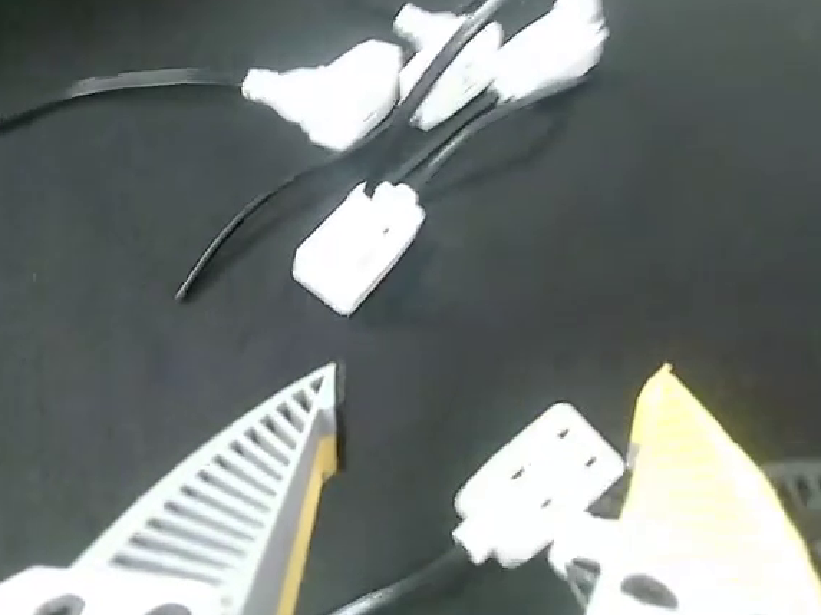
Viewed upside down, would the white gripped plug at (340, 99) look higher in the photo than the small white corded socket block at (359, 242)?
no
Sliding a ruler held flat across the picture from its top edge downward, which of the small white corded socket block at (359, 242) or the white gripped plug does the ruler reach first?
the white gripped plug
